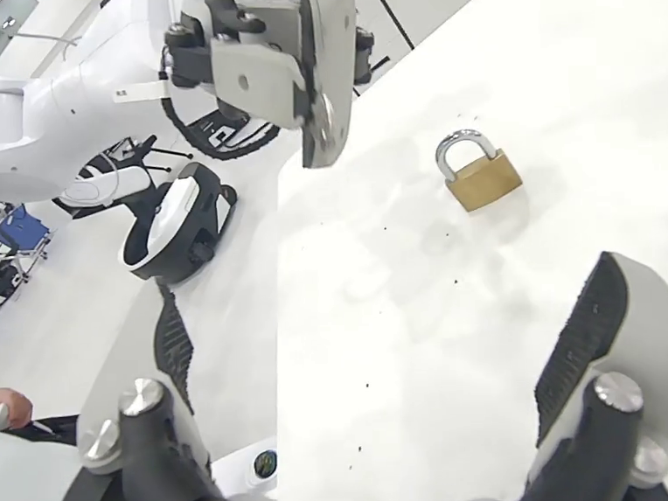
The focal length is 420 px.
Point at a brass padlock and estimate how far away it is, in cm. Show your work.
Position in the image: (490, 177)
Edges: (446, 183), (501, 150)
Size in pixels = √((501 − 446)² + (183 − 150)²) = 64 px
Actual size ≈ 4.1 cm
Distance = focal length × actual size ÷ size in pixels = 420 × 4.1 ÷ 64 = 26.9 cm
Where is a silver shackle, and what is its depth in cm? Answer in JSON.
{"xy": [478, 139], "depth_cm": 27.7}
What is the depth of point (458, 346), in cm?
24.9
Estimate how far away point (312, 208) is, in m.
0.484
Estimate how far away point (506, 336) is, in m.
0.233
